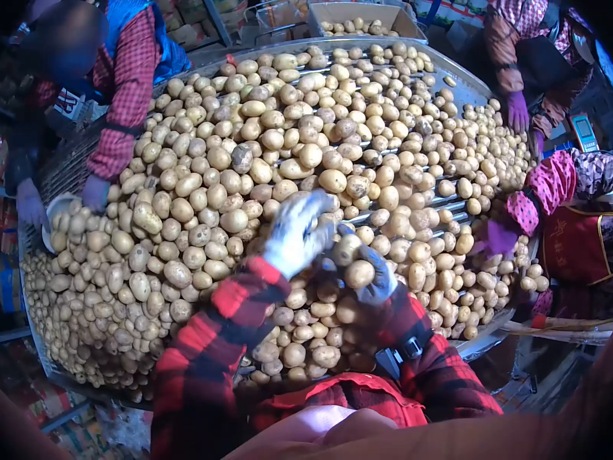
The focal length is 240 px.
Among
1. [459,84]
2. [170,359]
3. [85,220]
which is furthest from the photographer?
[459,84]

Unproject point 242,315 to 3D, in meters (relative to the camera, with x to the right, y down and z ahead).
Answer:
(-0.093, 0.125, 0.319)

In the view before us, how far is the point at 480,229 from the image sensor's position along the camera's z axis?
49.5 cm

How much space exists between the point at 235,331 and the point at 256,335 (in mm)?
49

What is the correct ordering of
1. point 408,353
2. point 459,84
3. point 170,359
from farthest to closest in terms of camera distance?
1. point 459,84
2. point 408,353
3. point 170,359

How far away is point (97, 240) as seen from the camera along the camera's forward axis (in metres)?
0.412

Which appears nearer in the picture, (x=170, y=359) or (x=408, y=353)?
(x=170, y=359)

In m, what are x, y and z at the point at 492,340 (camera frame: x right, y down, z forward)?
(0.560, 0.320, 0.477)

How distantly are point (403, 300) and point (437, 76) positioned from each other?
29.63 inches

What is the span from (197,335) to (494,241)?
63.9cm

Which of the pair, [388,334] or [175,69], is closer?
[388,334]

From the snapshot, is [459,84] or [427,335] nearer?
[427,335]

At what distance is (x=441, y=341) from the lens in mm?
333

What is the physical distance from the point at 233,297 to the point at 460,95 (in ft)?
3.037

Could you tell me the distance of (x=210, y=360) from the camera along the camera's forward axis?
0.299 metres

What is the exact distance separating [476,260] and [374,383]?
0.477 m

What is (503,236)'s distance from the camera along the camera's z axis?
0.409 metres

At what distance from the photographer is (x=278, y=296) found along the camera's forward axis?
340 mm

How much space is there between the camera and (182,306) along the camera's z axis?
44.0 cm

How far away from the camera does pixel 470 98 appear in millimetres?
603

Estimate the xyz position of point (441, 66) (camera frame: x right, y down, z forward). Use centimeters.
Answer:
(49.9, -59.7, 59.4)

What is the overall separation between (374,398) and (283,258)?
235 mm

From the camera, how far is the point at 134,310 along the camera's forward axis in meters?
0.438
